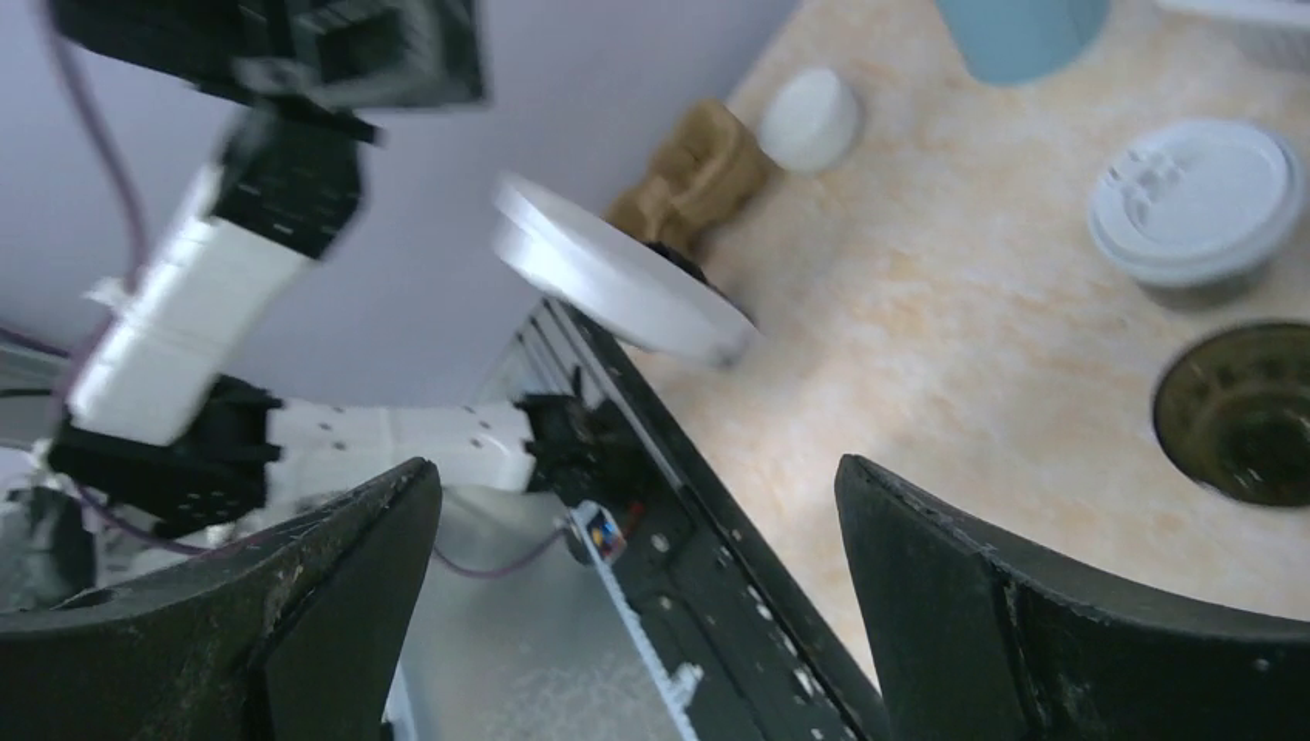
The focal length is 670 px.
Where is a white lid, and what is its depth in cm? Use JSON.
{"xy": [1198, 201], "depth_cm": 33.6}
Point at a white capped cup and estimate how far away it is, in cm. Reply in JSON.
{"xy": [811, 121], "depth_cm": 60.2}
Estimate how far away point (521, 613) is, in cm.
72.6
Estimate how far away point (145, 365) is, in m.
0.371
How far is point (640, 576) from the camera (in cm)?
63.2
